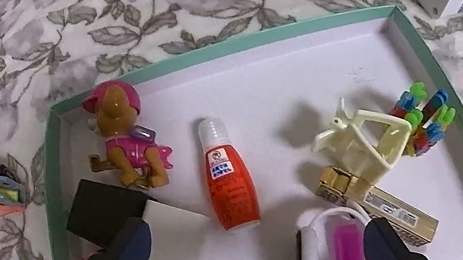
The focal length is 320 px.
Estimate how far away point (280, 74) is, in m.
0.239
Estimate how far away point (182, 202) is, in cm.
20.7
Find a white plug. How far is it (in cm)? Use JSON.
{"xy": [173, 237], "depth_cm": 17.2}
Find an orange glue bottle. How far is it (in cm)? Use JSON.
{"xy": [230, 185], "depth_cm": 18.8}
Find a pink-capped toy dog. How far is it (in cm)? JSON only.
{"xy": [127, 134], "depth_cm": 20.0}
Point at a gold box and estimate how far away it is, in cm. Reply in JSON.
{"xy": [375, 201], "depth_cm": 17.7}
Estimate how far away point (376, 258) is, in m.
0.098
